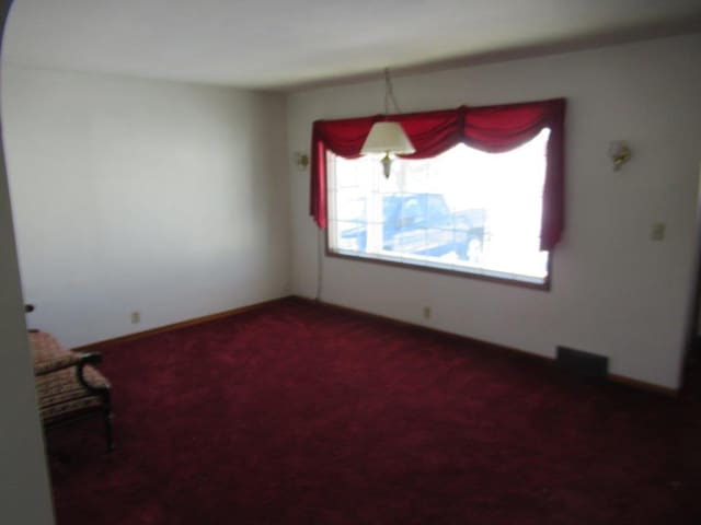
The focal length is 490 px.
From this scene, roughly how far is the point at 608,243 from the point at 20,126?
460cm

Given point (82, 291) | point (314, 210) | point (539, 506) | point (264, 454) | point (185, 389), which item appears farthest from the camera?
point (314, 210)

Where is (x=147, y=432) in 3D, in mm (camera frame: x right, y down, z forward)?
(-1258, 1054, 3016)

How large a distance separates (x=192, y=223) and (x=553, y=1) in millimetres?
3820

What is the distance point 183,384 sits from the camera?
369cm

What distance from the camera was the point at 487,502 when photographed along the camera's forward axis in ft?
7.73

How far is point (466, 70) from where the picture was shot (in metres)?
4.10

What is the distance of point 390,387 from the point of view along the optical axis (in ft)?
11.8

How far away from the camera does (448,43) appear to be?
3.24 m

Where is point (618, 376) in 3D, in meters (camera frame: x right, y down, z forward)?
(1.99, 0.85, 3.62)

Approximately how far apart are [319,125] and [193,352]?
105 inches

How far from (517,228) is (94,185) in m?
3.68

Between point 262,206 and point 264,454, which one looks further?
point 262,206

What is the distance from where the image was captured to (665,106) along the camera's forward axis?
317 centimetres

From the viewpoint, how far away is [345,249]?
18.0ft

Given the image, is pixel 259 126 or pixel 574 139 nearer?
pixel 574 139

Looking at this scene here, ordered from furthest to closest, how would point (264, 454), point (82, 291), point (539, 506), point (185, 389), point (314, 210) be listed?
point (314, 210)
point (82, 291)
point (185, 389)
point (264, 454)
point (539, 506)

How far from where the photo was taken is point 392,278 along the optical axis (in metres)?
5.01

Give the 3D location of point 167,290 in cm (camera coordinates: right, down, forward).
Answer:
(-185, 28, 492)

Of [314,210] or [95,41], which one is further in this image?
[314,210]

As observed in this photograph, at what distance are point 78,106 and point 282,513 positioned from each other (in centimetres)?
369

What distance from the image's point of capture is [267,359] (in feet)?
13.6

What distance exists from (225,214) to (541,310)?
3.33 meters
